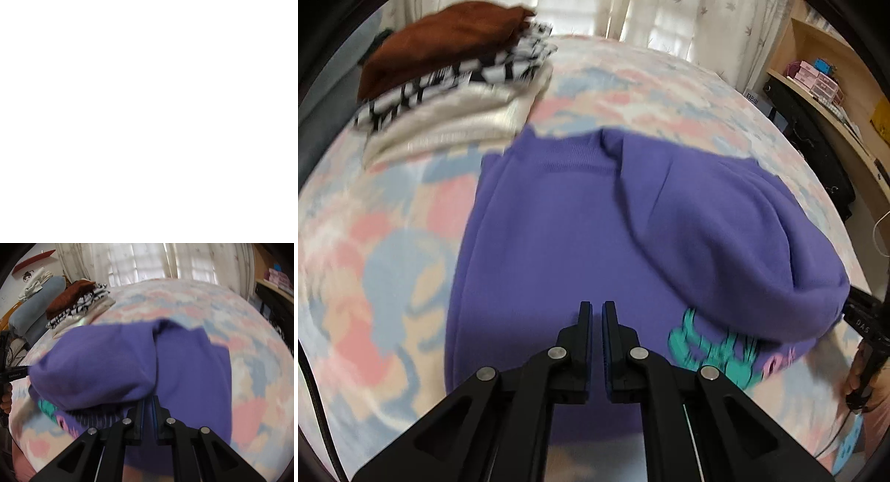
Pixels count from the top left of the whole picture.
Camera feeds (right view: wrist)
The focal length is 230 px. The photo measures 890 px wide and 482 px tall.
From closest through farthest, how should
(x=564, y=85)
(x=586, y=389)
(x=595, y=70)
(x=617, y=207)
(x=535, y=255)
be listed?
(x=586, y=389)
(x=535, y=255)
(x=617, y=207)
(x=564, y=85)
(x=595, y=70)

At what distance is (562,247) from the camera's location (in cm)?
16.1

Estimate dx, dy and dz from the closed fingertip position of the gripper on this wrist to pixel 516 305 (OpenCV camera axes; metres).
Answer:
(-0.048, 0.000, 0.004)

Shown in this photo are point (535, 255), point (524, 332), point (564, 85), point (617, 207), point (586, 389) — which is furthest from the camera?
point (564, 85)

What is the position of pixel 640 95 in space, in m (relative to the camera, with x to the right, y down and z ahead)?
(0.097, -0.325, 0.393)

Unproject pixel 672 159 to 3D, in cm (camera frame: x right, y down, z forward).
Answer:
(7.6, -8.8, 19.8)

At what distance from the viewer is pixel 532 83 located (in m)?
0.267

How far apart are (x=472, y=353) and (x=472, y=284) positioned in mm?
44

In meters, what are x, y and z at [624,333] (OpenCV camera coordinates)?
(0.013, 0.035, 0.091)

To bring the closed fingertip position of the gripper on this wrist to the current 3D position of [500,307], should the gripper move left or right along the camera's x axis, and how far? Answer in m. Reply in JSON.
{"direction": "left", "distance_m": 0.058}

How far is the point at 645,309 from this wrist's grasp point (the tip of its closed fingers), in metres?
0.042

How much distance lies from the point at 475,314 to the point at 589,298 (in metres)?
0.074

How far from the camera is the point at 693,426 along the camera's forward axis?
5.4 centimetres

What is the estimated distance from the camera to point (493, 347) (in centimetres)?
11.7

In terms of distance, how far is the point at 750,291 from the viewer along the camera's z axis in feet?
0.423

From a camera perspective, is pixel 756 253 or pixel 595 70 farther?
pixel 595 70

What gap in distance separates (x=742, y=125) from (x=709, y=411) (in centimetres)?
67.1

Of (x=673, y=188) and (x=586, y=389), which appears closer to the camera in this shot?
(x=586, y=389)

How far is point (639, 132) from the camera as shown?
12.20 inches

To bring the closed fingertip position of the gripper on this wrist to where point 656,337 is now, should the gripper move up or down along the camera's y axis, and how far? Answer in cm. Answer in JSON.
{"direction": "down", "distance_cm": 2.3}

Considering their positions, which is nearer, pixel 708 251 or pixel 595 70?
pixel 708 251

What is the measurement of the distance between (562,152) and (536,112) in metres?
0.159

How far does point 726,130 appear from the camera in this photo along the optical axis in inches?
15.92

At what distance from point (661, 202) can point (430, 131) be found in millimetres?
301

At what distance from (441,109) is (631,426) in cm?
36.7

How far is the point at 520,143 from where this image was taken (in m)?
0.196

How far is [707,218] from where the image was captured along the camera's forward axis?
0.484ft
